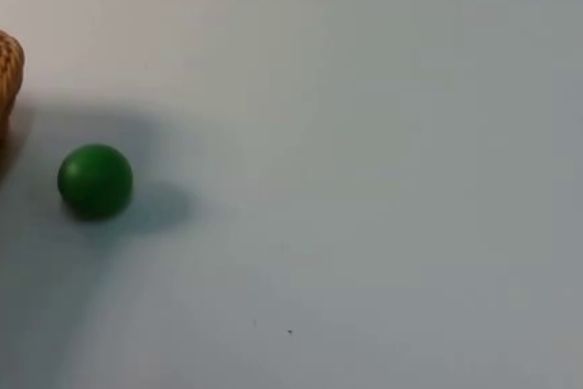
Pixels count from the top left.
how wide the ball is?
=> 4.2 centimeters.
